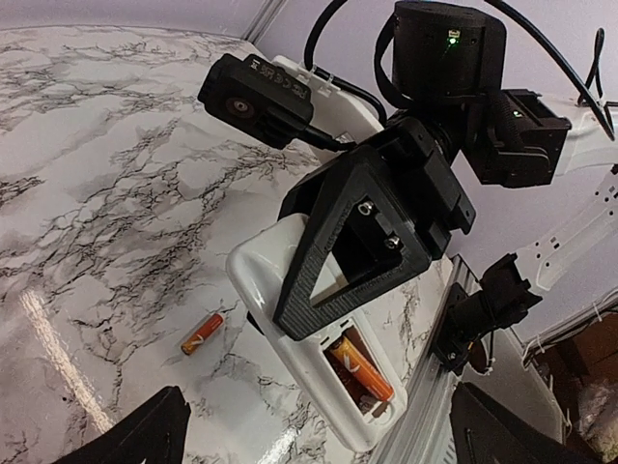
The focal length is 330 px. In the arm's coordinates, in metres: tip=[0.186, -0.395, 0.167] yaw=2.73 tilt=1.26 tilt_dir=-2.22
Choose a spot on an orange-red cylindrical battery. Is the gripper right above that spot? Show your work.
Orange-red cylindrical battery: at (346, 353)
Spot straight below the gripper: (186, 443)
Error right in the image ≈ 0.035 m
Error up in the image ≈ 0.037 m
Image right, in the arm's axes = (cos(yaw), sin(yaw)) = (cos(2.73), sin(2.73)) = (-0.916, 0.400)
Image up, in the arm's axes = (-sin(yaw), cos(yaw)) = (-0.400, -0.916)
Move = error right * image right + error up * image up = 0.035 * (-0.916, 0.400) + 0.037 * (-0.400, -0.916) = (-0.047, -0.020) m
New position = tip + move = (0.186, -0.395) + (-0.047, -0.020) = (0.139, -0.415) m
Distance to move = sqrt((-0.047)^2 + (-0.020)^2) = 0.051 m
Lined up (within 0.02 m)? 0.051 >= 0.02, so no
